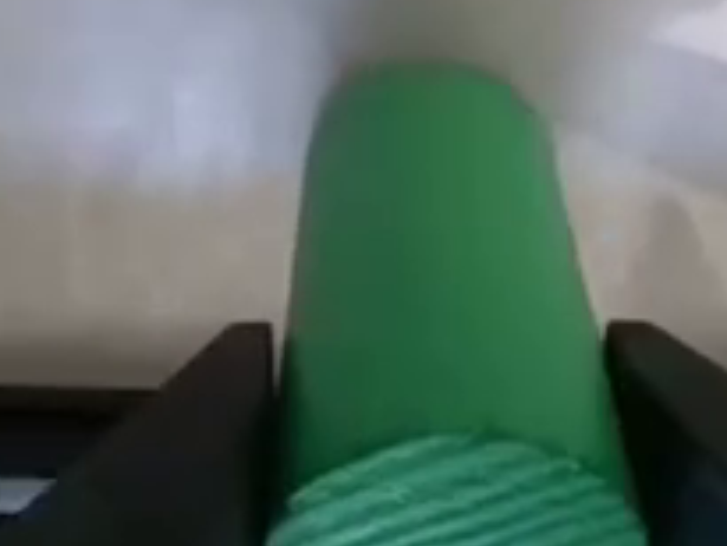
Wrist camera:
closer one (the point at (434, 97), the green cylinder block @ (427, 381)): the green cylinder block @ (427, 381)
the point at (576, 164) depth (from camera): 0.140 metres
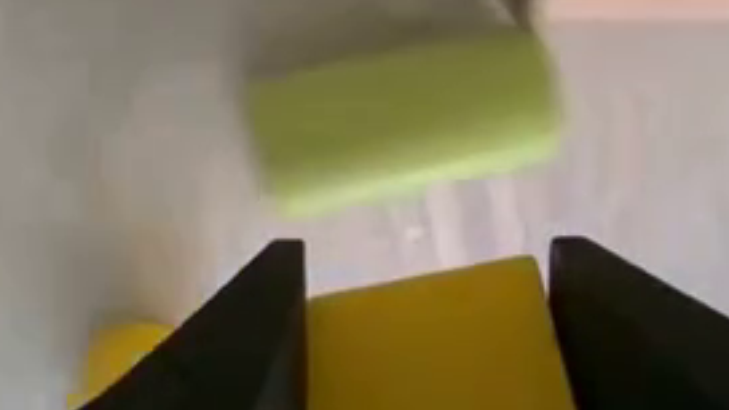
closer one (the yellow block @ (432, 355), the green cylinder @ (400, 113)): the yellow block
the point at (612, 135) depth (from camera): 0.209 metres
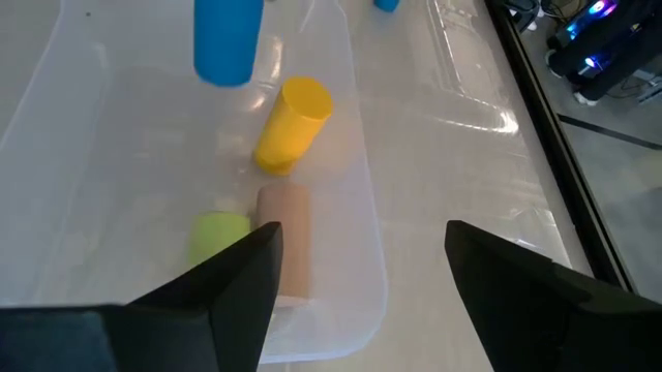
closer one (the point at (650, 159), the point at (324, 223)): the point at (324, 223)
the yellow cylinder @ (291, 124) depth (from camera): 0.180 metres
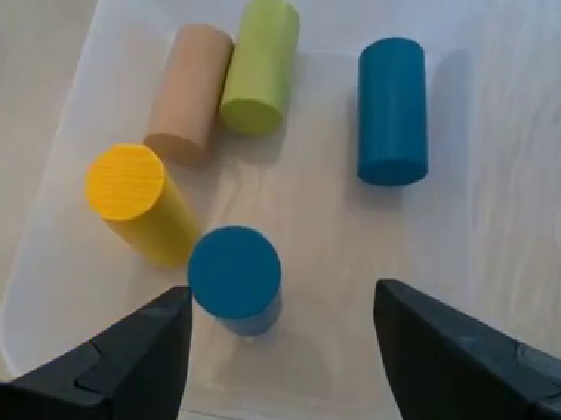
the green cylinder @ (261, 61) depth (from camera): 0.214 metres
